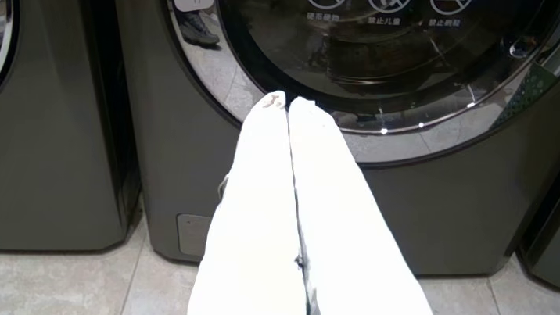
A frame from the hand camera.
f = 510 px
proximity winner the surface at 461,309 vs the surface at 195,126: surface at 195,126
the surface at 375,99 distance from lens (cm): 72
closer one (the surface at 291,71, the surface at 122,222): surface at 291,71
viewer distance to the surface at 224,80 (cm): 68
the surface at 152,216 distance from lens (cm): 88
